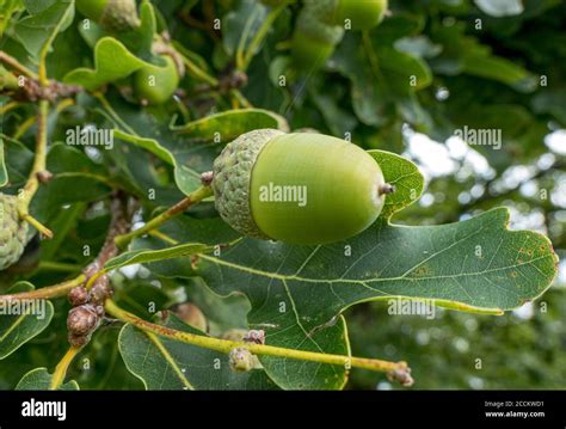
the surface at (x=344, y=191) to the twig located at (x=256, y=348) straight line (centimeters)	2.8
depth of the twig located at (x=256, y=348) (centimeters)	16.6
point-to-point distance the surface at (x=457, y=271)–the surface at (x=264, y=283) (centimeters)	3.8
